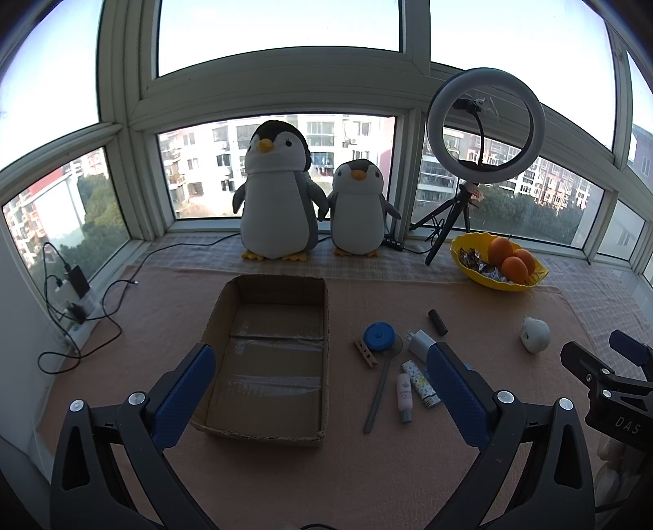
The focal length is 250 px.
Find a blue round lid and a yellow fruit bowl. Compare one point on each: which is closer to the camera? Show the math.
Blue round lid: at (379, 334), depth ≈ 37.5 cm
Yellow fruit bowl: at (474, 240), depth ≈ 57.6 cm
Compare the depths: 37.5 < 57.6
Closer: blue round lid
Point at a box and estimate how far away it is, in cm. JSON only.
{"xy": [266, 330], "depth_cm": 39.7}
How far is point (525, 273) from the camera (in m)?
0.444
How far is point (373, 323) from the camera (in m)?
0.395
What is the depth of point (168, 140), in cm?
53.5
